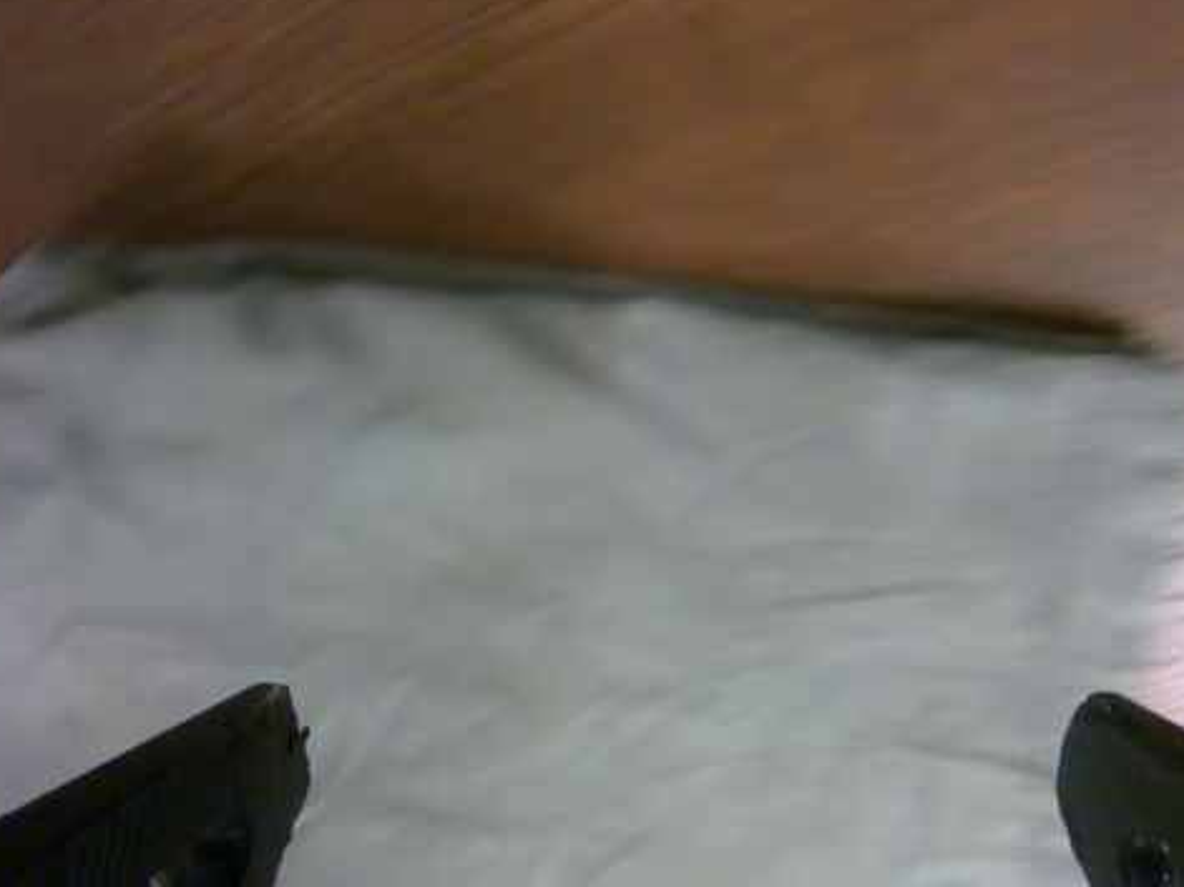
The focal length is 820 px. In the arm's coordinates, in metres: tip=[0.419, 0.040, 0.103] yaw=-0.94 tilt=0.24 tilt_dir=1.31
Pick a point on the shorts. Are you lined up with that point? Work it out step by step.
Shorts: at (586, 561)
Where the gripper would land: (753, 464)
Gap right in the image ≈ -0.044 m
Gap up in the image ≈ -0.030 m
Image right, in the arm's axes = (cos(yaw), sin(yaw)) = (cos(-0.94), sin(-0.94)) = (0.590, -0.808)
Image up, in the arm's axes = (-sin(yaw), cos(yaw)) = (0.808, 0.590)
Move = gap right × image right + gap up × image up = -0.044 × (0.590, -0.808) + (-0.030) × (0.808, 0.590) = (-0.050, 0.018) m
Target = tip + move = (0.419, 0.040) + (-0.050, 0.018) = (0.369, 0.058) m
Length of the move = √((-0.050)² + 0.018²) = 0.053 m
Lined up (within 0.02 m)? 0.053 ≥ 0.02, so no
